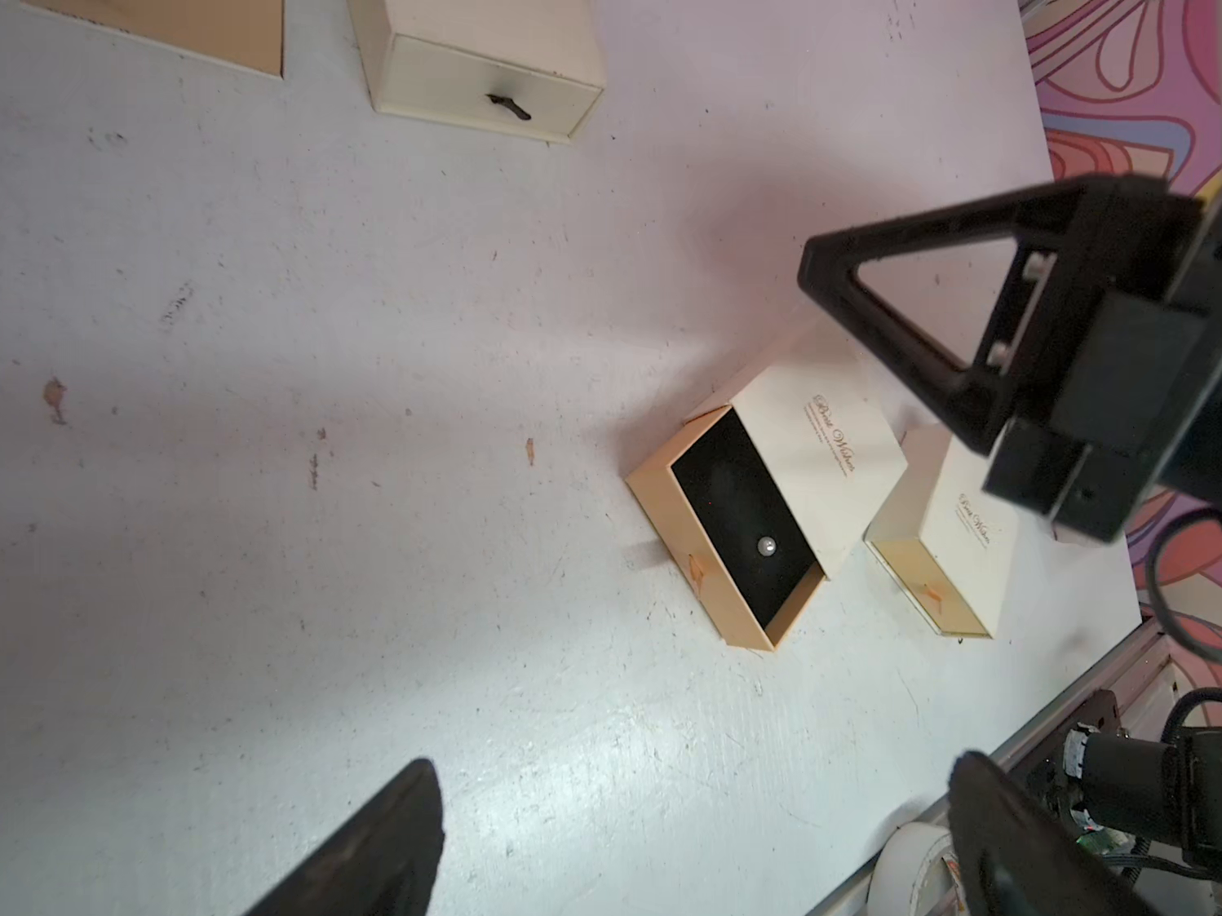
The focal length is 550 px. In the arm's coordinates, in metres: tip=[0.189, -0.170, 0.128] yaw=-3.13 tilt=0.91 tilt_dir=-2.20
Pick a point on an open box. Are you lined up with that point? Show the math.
Open box: at (822, 449)
Where the gripper would land if it went straight down: (476, 702)
Error right in the picture ≈ 0.139 m
Error up in the picture ≈ 0.098 m
Picture right, in the arm's axes = (cos(yaw), sin(yaw)) = (cos(-3.13), sin(-3.13)) = (-1.000, -0.012)
Picture up, in the arm's axes = (-sin(yaw), cos(yaw)) = (0.012, -1.000)
Move = error right * picture right + error up * picture up = 0.139 * (-1.000, -0.012) + 0.098 * (0.012, -1.000) = (-0.138, -0.100) m
Target = tip + move = (0.189, -0.170) + (-0.138, -0.100) = (0.051, -0.270) m
Length of the move = sqrt((-0.138)^2 + (-0.100)^2) = 0.170 m
Lined up (within 0.02 m)? 0.170 >= 0.02, so no
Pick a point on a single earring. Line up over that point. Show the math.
Single earring: at (765, 546)
Where the gripper would land if it went straight down: (476, 702)
Error right in the picture ≈ 0.113 m
Error up in the picture ≈ 0.055 m
Picture right, in the arm's axes = (cos(yaw), sin(yaw)) = (cos(-3.13), sin(-3.13)) = (-1.000, -0.012)
Picture up, in the arm's axes = (-sin(yaw), cos(yaw)) = (0.012, -1.000)
Move = error right * picture right + error up * picture up = 0.113 * (-1.000, -0.012) + 0.055 * (0.012, -1.000) = (-0.112, -0.056) m
Target = tip + move = (0.189, -0.170) + (-0.112, -0.056) = (0.077, -0.226) m
Length of the move = sqrt((-0.112)^2 + (-0.056)^2) = 0.125 m
Already lined up (within 0.02 m)? 0.125 >= 0.02, so no
